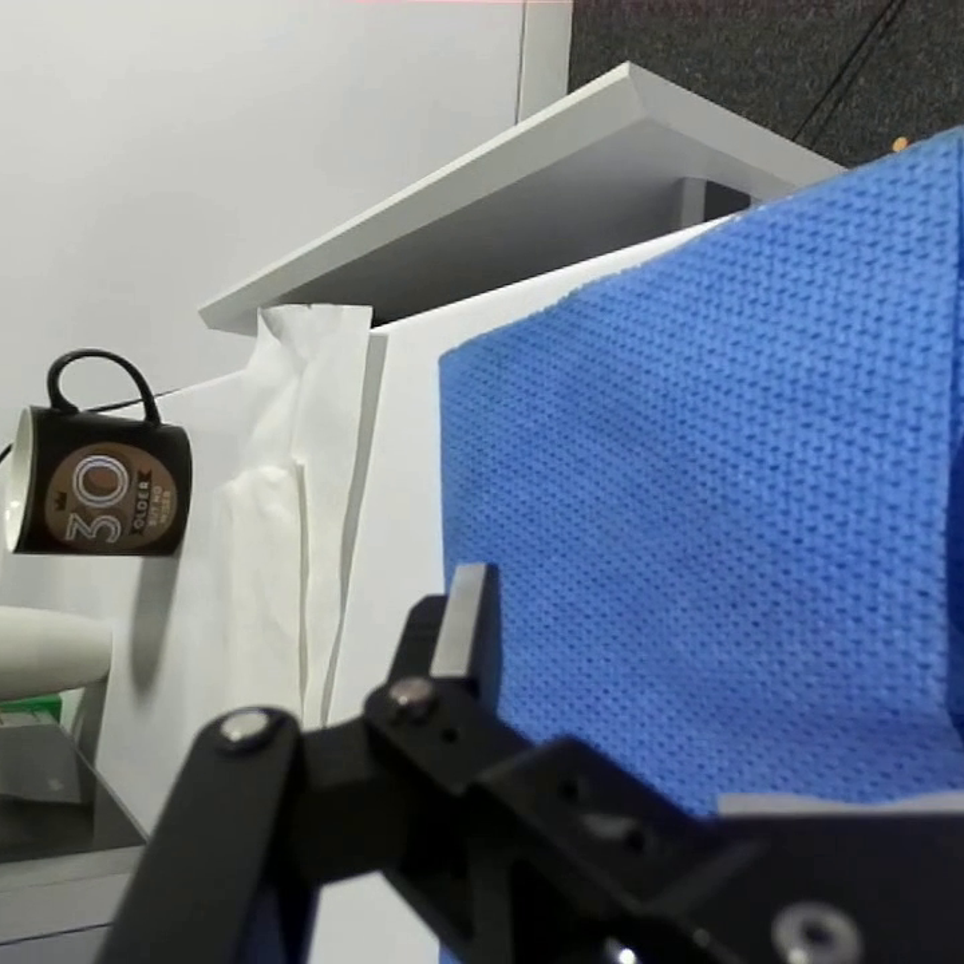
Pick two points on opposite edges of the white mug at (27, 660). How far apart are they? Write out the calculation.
True size ~ 6.4 cm
Opposite edges: (27, 608), (27, 696)
Apparent size = 696 - 608 = 88 px
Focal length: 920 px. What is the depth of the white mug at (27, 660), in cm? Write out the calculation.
Depth = focal length * true size / apparent size = 920 * 6.4 / 88 = 66.9 cm
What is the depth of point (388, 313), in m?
0.724
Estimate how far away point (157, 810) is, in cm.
56.1
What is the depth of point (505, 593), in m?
0.273
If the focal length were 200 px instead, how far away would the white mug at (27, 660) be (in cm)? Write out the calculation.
Depth = focal length * true size / apparent size = 200 * 6.4 / 88 = 14.5 cm
